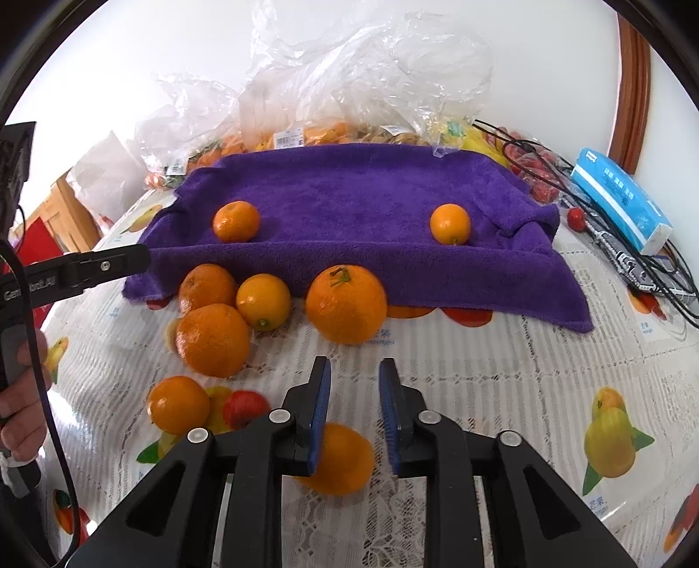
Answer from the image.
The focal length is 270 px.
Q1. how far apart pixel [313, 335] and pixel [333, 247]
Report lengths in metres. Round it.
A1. A string stretched from pixel [313, 335] to pixel [333, 247] would measure 0.05 metres.

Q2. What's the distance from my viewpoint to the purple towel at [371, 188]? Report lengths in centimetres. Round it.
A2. Along the camera's viewing axis, the purple towel at [371, 188] is 27 centimetres out.

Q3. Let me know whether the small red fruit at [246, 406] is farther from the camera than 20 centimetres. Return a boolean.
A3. False

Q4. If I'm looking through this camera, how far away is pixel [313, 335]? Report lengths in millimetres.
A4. Pixel [313, 335] appears at a camera distance of 160 millimetres.

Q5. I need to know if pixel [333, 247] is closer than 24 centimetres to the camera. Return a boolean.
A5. True

